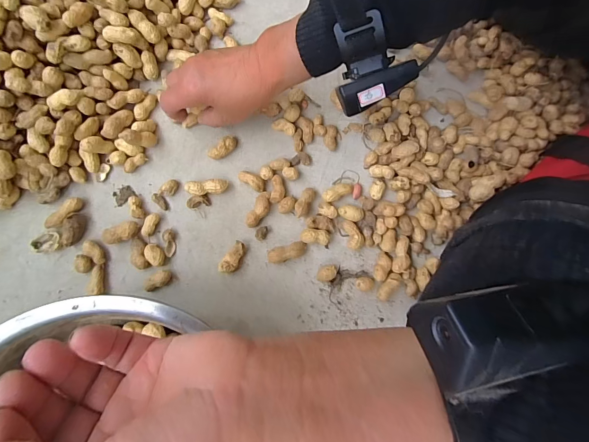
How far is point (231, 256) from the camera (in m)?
0.317
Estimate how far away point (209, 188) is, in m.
0.332
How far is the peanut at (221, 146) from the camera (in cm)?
35.2
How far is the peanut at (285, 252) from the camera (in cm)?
32.7
